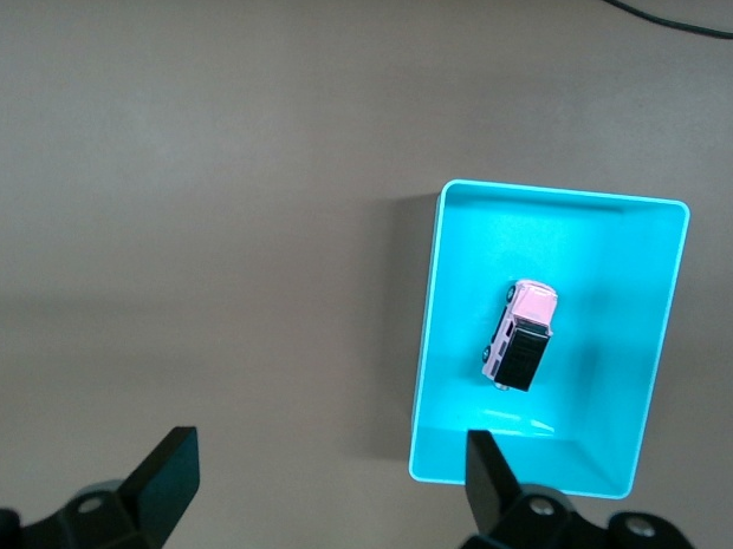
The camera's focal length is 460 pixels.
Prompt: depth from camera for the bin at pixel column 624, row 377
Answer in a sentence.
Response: The camera is separated from the bin at pixel column 624, row 377 by 0.505m.

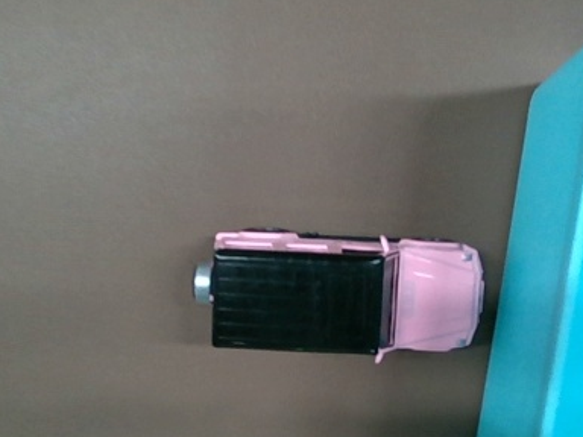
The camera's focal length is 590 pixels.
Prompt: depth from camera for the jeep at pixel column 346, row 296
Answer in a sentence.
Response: The camera is separated from the jeep at pixel column 346, row 296 by 0.248m.

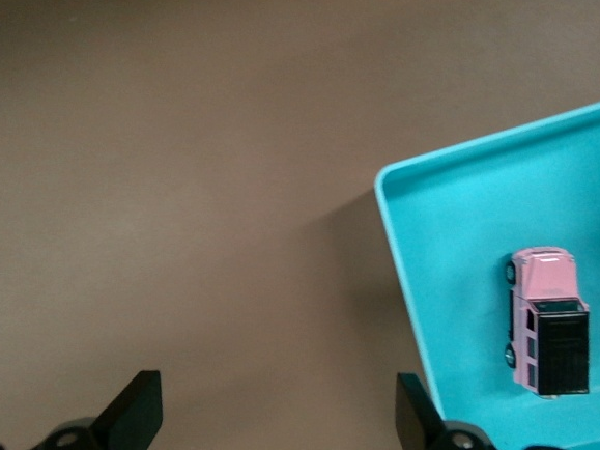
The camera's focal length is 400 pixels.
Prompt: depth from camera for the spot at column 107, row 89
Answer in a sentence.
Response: The camera is separated from the spot at column 107, row 89 by 0.395m.

